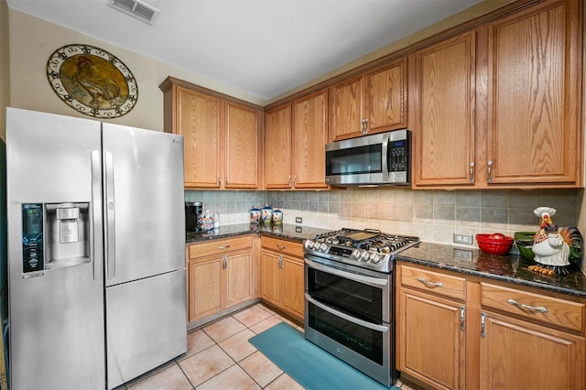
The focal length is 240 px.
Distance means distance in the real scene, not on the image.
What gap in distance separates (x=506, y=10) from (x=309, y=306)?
2435mm

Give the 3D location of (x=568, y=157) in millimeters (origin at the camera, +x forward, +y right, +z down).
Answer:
(1257, 1450, -200)

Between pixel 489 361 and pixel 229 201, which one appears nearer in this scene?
pixel 489 361

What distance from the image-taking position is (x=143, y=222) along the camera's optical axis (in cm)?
168

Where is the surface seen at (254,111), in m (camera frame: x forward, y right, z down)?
(2.91, -0.48, -1.02)

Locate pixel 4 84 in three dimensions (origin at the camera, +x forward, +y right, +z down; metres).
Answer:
(1.54, -1.86, -0.71)

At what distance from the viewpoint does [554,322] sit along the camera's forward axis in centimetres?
110

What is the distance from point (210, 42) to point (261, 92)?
3.71 ft

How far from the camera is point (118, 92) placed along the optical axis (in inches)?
84.8

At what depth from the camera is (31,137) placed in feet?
4.25

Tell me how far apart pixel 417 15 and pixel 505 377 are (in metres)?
2.34

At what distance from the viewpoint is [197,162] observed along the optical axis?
241 cm

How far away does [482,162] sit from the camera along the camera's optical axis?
1.52 m

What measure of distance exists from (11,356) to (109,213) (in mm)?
851

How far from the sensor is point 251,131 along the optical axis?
2.89 m

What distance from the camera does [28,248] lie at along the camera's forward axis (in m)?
1.30

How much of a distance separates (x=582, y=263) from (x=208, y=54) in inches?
120

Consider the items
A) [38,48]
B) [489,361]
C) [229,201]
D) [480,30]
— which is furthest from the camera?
[229,201]

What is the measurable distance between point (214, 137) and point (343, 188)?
1473 millimetres

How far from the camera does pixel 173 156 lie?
6.01 ft

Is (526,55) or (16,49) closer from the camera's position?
(526,55)

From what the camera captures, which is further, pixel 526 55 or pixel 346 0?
pixel 346 0

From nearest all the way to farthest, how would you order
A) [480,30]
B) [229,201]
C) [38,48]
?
[480,30]
[38,48]
[229,201]
